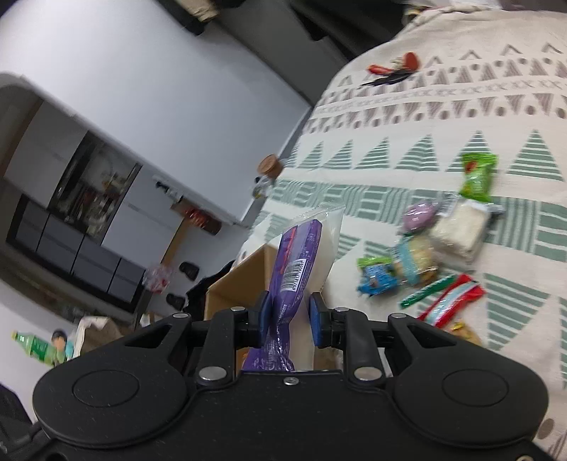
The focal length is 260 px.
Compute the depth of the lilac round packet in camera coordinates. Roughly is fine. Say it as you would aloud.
Two hundred fifty-three millimetres

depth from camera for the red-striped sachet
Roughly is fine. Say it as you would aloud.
One hundred ninety-nine millimetres

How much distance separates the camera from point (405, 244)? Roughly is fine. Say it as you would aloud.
Two hundred sixty-eight millimetres

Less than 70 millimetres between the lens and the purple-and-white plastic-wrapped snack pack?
No

